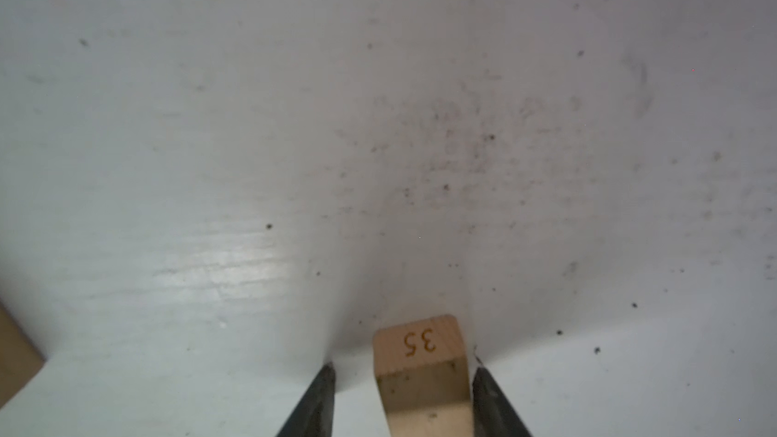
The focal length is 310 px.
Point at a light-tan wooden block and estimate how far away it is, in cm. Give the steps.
Location: (421, 373)
Edge pixels: (384, 409), (470, 400)
Span in the image = √((470 − 384)² + (409 − 400)²) = 86 px
Physical span ≈ 2.2 cm
Distance = focal length × physical span ÷ span in the image = 310 × 2.2 ÷ 86 = 7.9 cm
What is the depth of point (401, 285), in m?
0.083
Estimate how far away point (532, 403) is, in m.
0.111
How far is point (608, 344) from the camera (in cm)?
10.3
